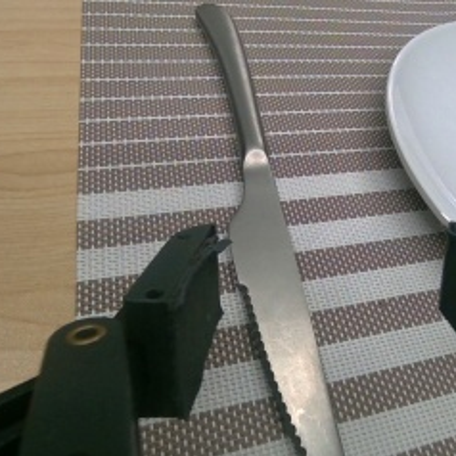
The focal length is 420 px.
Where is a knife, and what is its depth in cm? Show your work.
Pixel: (263, 253)
Edges: (232, 240), (286, 227)
Apparent size = √((286 - 232)² + (240 - 227)²) = 56 px
Actual size ≈ 1.9 cm
Depth = focal length × actual size / apparent size = 420 × 1.9 / 56 = 14.2 cm
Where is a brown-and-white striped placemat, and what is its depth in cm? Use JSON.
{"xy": [420, 409], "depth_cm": 12.3}
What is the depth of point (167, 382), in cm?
6.9
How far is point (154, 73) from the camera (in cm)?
18.5
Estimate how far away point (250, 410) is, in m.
0.114
